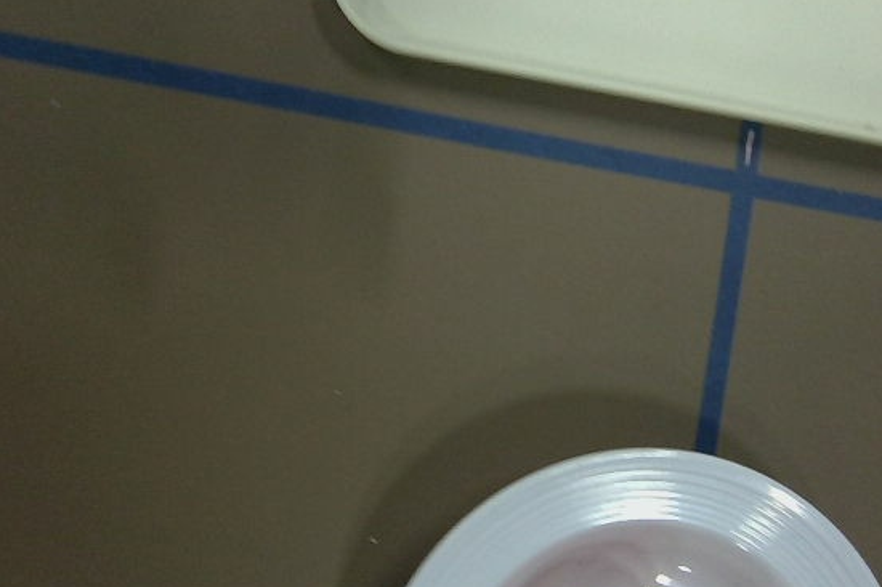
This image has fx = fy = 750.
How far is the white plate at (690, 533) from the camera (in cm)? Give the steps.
True span ≈ 17.7 cm
Edge pixels: (420, 566), (866, 566)
Apparent span = 866 - 420 = 446 px
Depth = focal length · true span / apparent span = 750 · 17.7 / 446 = 29.8 cm
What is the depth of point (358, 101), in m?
0.31
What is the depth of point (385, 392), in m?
0.31
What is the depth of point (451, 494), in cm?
31.7
